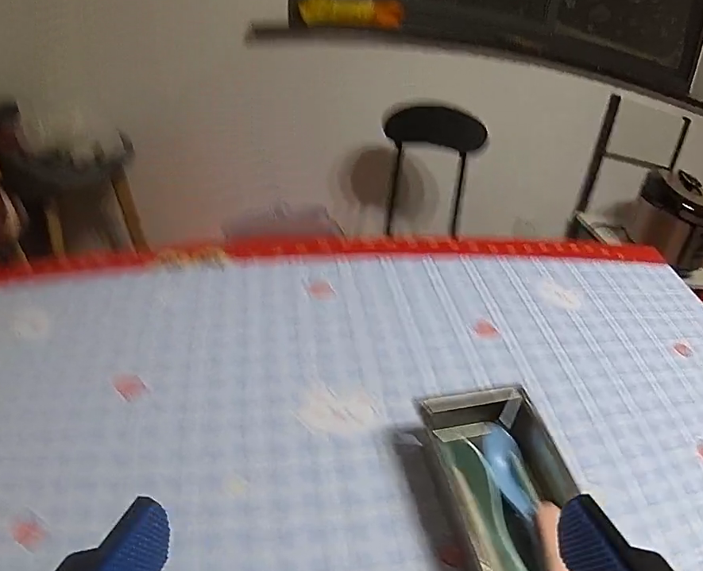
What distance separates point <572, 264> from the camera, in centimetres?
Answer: 62.7 centimetres.
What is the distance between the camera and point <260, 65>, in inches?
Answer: 44.1 inches.
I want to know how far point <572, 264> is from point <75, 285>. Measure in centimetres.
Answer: 63.9 centimetres.
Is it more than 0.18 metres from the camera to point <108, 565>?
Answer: No.
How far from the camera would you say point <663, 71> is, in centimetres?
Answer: 137.5 centimetres.
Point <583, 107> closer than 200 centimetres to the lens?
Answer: Yes.
